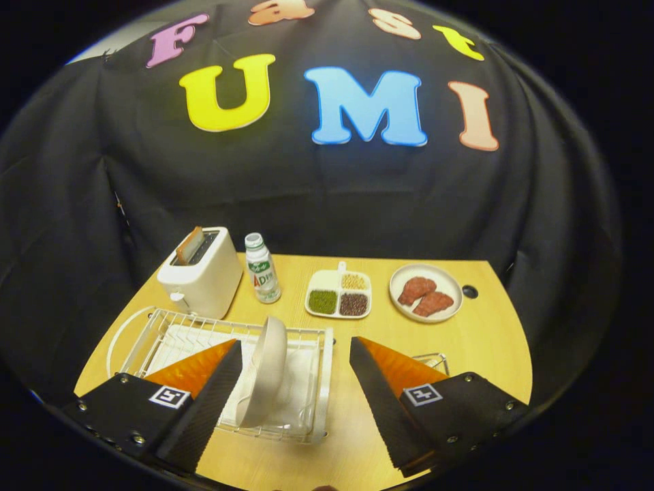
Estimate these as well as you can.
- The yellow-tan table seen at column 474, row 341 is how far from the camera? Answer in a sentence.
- The depth is 37.1 cm.
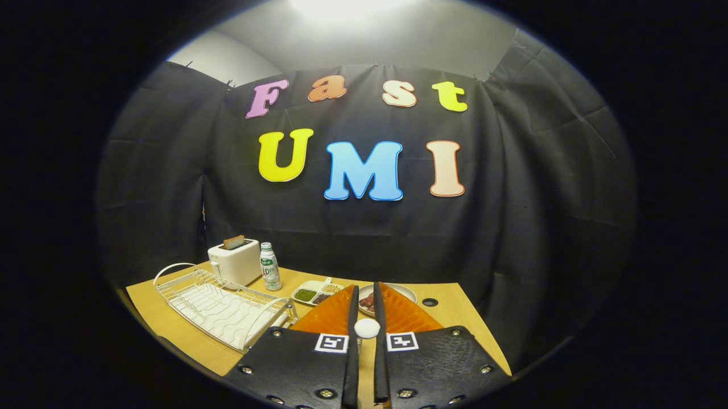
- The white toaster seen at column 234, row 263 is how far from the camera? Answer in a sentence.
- The depth is 44.5 cm.
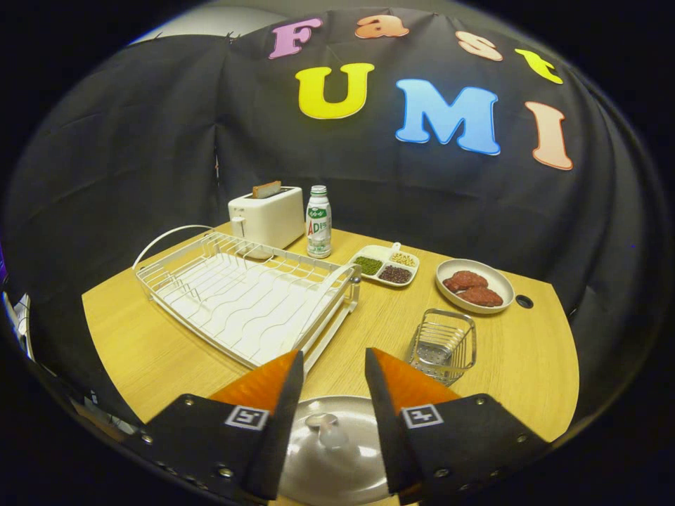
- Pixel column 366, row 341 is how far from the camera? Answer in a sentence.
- The depth is 32.1 cm.
